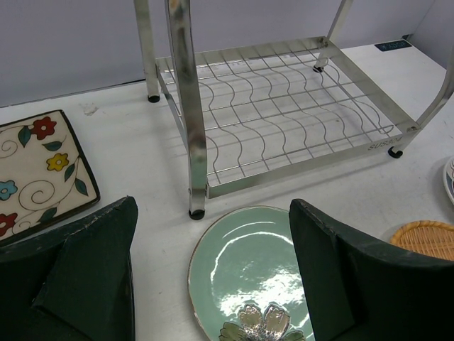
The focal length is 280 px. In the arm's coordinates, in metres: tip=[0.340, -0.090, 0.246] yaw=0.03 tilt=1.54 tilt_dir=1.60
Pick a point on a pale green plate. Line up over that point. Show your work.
Pale green plate: pixel (245, 259)
Where the gripper would land: (200, 303)
Gap right in the image ≈ 0.057 m
Gap up in the image ≈ 0.056 m
Image right, in the arm's axes = (cos(yaw), sin(yaw)) = (cos(0.03), sin(0.03)) = (1.000, 0.030)
Image up, in the arm's axes = (-sin(yaw), cos(yaw)) = (-0.030, 1.000)
Move = gap right × image right + gap up × image up = 0.057 × (1.000, 0.030) + 0.056 × (-0.030, 1.000) = (0.055, 0.058) m
New position = tip + move = (0.340, -0.090) + (0.055, 0.058) = (0.395, -0.032) m
Length of the move = √(0.055² + 0.058²) = 0.080 m
Lined up before the move (within 0.02 m)? 0.080 ≥ 0.02, so no
